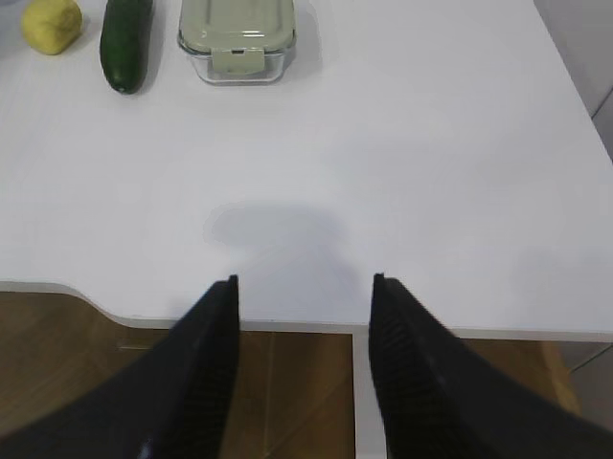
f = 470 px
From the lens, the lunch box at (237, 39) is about 41.4 cm away.
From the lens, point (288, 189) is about 39.0 cm away.
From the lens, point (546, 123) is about 44.7 cm away.
